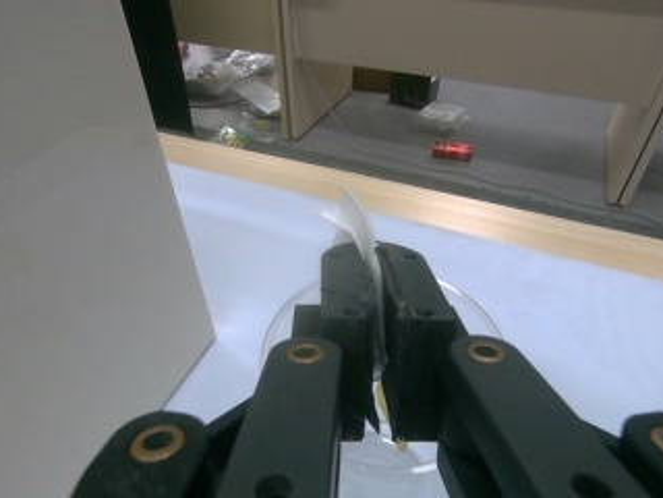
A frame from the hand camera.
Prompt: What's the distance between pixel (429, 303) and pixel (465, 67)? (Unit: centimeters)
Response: Around 142 centimetres

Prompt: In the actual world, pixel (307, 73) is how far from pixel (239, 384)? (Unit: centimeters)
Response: Around 162 centimetres

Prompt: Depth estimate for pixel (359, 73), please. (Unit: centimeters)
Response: Around 203 centimetres

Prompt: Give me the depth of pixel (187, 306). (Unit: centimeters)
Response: Around 21 centimetres

